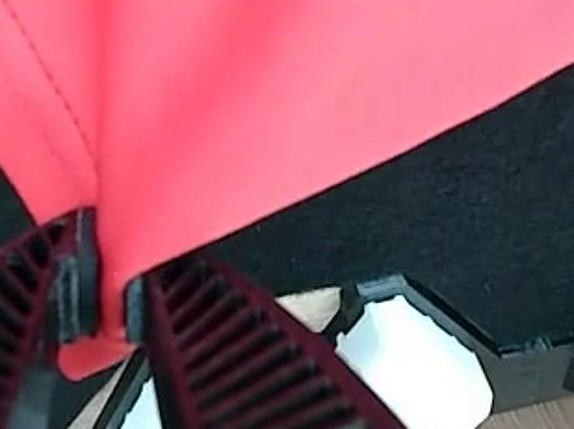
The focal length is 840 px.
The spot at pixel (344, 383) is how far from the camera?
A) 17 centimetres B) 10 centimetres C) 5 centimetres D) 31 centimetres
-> B) 10 centimetres
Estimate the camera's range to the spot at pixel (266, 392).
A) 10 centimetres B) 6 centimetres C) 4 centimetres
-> A) 10 centimetres
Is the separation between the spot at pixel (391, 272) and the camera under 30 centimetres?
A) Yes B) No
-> A) Yes
